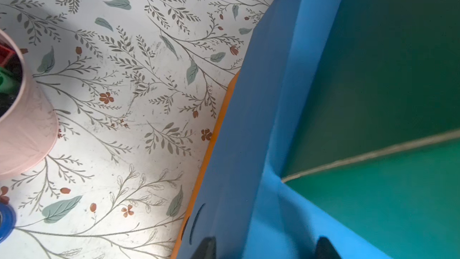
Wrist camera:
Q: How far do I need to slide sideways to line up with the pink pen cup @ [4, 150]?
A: From here, 0.193 meters left.
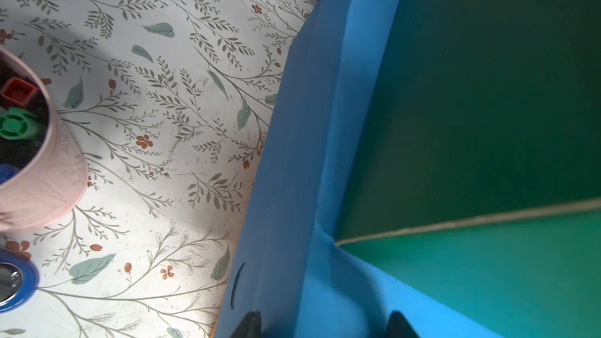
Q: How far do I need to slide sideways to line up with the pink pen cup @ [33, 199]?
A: From here, 0.185 meters left.
